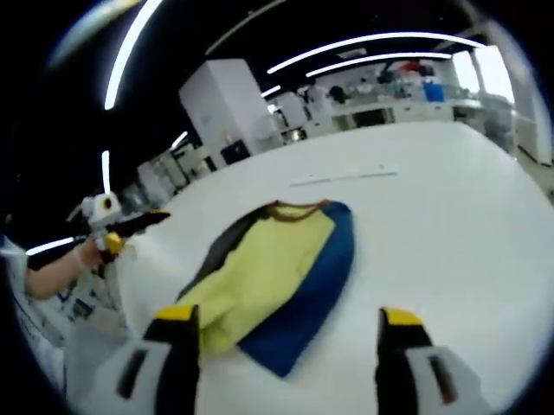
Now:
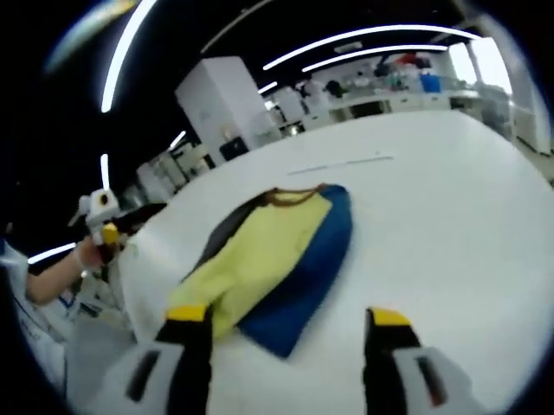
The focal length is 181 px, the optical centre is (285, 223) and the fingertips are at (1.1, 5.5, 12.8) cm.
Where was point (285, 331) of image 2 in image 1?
[285, 353]
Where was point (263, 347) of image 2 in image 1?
[263, 366]
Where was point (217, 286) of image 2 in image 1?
[218, 304]
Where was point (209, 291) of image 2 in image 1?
[211, 309]
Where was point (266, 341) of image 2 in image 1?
[266, 361]
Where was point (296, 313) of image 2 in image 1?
[298, 336]
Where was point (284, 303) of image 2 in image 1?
[287, 326]
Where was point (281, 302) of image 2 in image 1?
[284, 324]
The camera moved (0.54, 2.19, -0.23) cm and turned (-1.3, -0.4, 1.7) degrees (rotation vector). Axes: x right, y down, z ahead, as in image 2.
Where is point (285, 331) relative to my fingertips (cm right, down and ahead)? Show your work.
Same point in image 1: (285, 353)
Lens distortion: too large to triangulate
Depth by eye ≈ 14.3 cm
Right of the camera ≈ 0.0 cm
Down from the camera ≈ 9.8 cm
From the fingertips = (right, down, depth) − fingertips = (0.0, 9.8, 14.3) − (1.1, 5.5, 12.8) = (-1.1, 4.3, 1.5) cm
Between the fingers? no
